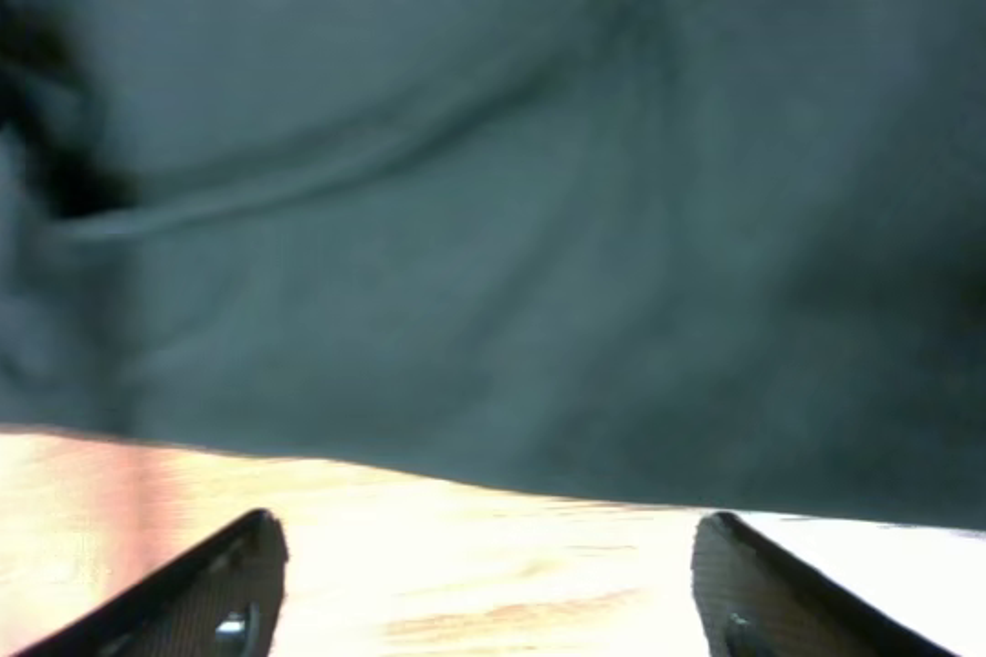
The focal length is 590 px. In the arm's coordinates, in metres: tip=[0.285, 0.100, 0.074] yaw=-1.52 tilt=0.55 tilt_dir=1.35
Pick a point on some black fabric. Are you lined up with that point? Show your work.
Black fabric: at (621, 249)
Going straight down, the gripper lands at: (643, 378)
Error right in the image ≈ -0.008 m
Error up in the image ≈ 0.035 m
Image right, in the arm's axes = (cos(yaw), sin(yaw)) = (cos(-1.52), sin(-1.52)) = (0.051, -0.999)
Image up, in the arm's axes = (-sin(yaw), cos(yaw)) = (0.999, 0.051)
Move = error right × image right + error up × image up = -0.008 × (0.051, -0.999) + 0.035 × (0.999, 0.051) = (0.035, 0.010) m
Target = tip + move = (0.285, 0.100) + (0.035, 0.010) = (0.320, 0.110) m
Length of the move = √(0.035² + 0.010²) = 0.036 m
Lined up (within 0.02 m)? 0.036 ≥ 0.02, so no
